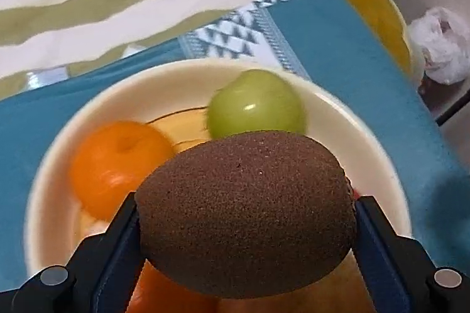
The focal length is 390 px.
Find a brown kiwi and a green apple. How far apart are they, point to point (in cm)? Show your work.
Brown kiwi: pixel (244, 214), depth ~ 9.3 cm
Green apple: pixel (255, 104), depth ~ 19.2 cm
Offset in the image plane ~ 2.7 cm
Depth offset = 19.2 - 9.3 = 9.9 cm
Straight-line distance = sqrt(offset in the image plane**2 + depth offset**2) = sqrt(2.7**2 + 9.9**2) = 10.3 cm
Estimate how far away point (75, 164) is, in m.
0.177
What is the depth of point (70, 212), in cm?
18.3
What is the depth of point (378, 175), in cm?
20.3
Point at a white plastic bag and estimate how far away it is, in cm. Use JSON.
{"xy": [442, 44], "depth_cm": 70.8}
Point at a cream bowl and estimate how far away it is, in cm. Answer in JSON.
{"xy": [46, 183], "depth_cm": 17.3}
